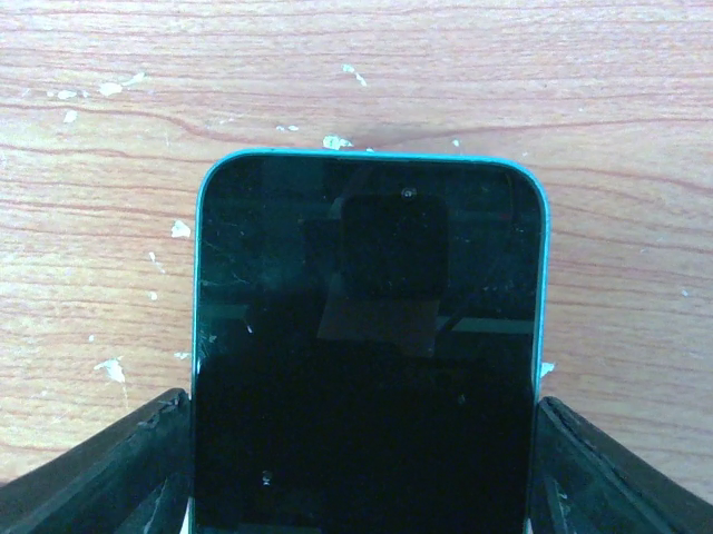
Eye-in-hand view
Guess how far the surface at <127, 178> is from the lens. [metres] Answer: The depth is 0.141 metres.
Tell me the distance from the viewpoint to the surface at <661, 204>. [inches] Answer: The depth is 5.1 inches.
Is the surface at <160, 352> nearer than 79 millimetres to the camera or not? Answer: No
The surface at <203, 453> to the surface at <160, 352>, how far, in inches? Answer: I get 2.0 inches.
